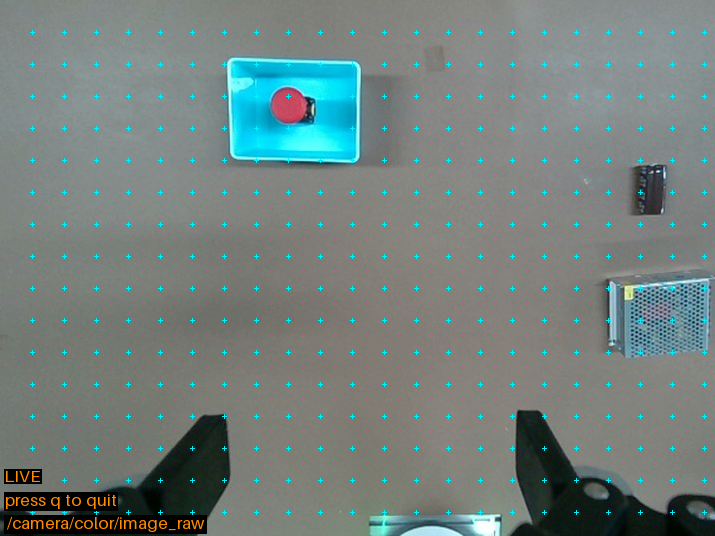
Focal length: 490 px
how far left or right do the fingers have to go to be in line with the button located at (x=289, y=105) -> 4.5 inches to the left
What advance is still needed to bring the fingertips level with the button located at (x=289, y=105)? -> 14.7 inches
